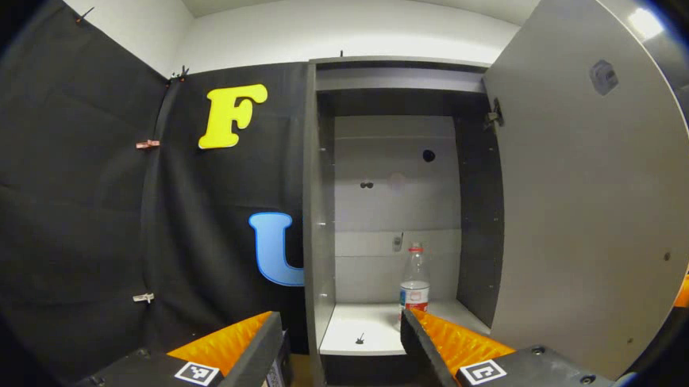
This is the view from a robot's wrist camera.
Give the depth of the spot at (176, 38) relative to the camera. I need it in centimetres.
Roughly 99.4 centimetres
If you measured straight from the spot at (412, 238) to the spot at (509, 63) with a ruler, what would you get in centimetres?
Roughly 53.4 centimetres
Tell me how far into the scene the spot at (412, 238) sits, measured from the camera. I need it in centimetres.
Roughly 66.3 centimetres
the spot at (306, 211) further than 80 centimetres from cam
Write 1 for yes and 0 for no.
0
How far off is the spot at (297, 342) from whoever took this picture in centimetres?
Roughly 79.8 centimetres
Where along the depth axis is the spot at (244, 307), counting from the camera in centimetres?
Roughly 82.3 centimetres
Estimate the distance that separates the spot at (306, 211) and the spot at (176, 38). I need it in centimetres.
Roughly 155.6 centimetres
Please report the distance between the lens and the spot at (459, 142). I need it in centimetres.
Roughly 65.3 centimetres
